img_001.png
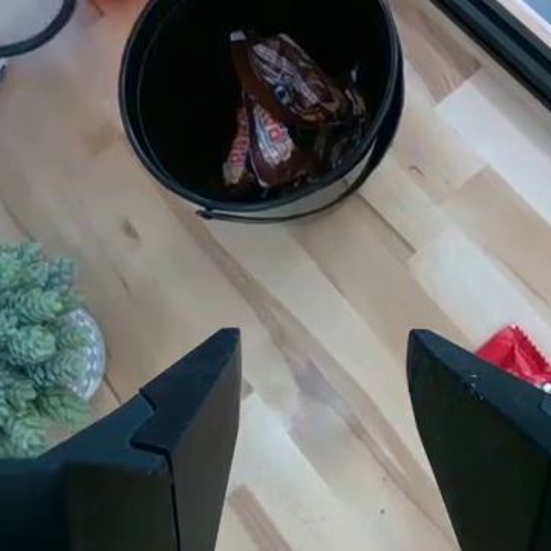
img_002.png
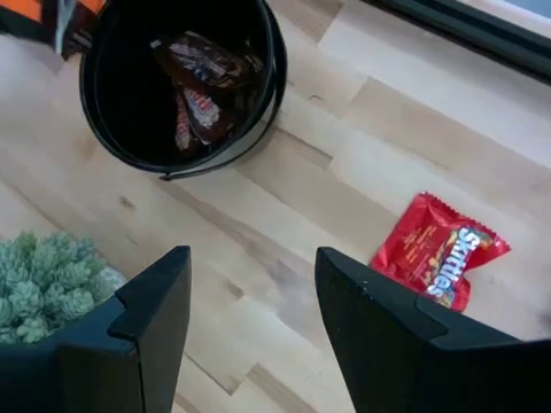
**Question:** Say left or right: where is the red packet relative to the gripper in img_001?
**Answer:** right

